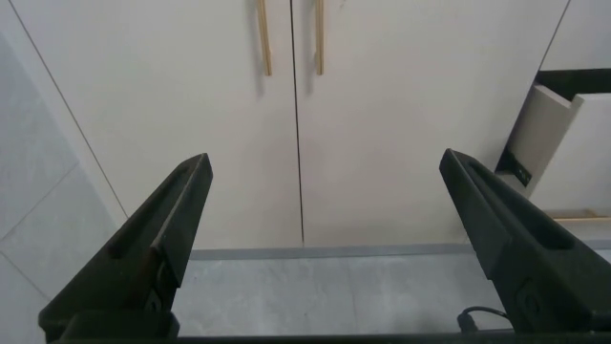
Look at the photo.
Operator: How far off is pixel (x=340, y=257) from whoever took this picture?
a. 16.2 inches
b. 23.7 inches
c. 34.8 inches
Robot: c
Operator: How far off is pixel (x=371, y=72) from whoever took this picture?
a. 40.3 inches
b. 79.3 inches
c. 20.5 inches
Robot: c
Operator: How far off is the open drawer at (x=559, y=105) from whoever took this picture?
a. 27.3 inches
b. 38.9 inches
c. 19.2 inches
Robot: c
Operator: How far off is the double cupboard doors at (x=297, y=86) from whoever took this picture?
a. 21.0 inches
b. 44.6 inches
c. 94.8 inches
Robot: a
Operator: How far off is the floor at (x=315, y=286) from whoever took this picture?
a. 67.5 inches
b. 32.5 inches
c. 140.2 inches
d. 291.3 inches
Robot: b
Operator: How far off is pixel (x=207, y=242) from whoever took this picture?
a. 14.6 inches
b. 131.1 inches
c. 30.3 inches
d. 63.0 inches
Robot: c
